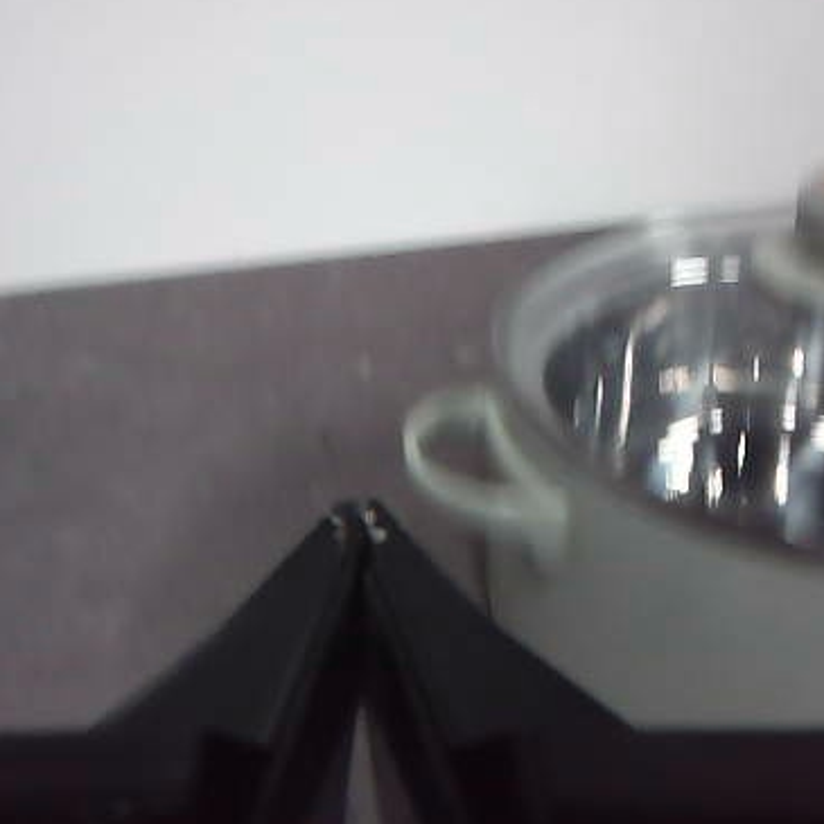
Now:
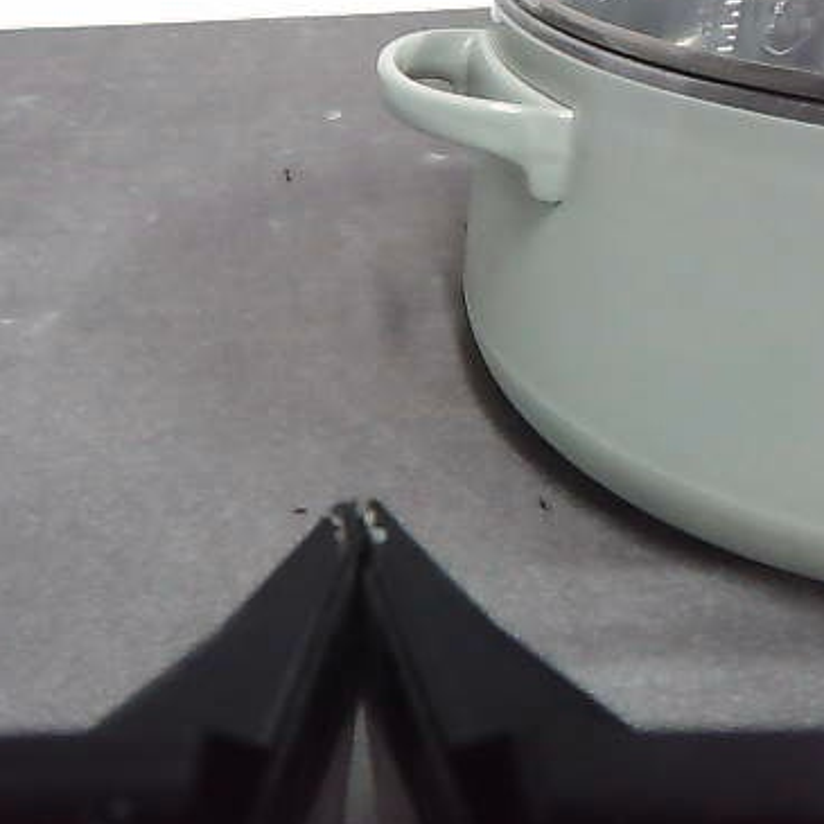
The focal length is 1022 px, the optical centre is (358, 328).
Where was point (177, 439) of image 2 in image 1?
hidden
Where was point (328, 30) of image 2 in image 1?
[355, 273]
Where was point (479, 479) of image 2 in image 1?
hidden
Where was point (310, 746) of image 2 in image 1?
on the gripper
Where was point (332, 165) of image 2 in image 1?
[365, 431]
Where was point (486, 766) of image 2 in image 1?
on the gripper
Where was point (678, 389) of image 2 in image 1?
hidden
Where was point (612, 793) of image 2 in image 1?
on the gripper
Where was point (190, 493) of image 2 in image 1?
hidden
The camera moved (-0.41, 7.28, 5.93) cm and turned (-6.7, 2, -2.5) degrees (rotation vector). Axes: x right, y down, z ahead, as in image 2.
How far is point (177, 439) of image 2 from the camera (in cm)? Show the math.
In image 1: hidden, so can't triangulate
Depth: about 34.0 cm
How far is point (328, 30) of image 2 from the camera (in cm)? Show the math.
In image 1: (355, 273)
Lens distortion: small
Corrected for the turn = (355, 273) rotated by (6.7, -2, 2.5) degrees = (324, 151)
Parallax in y = 151 - 30 = 121 px
Pixels from centre = 151 - 328 = -177 px
Depth = (focal length * move down - pixels from centre * move ahead) / parallax = (1022 * 7.28 - (-177) * 5.93) / 121 = (7440.16 - (-1049.61)) / 121 = 8489.77 / 121 = 70.2 cm
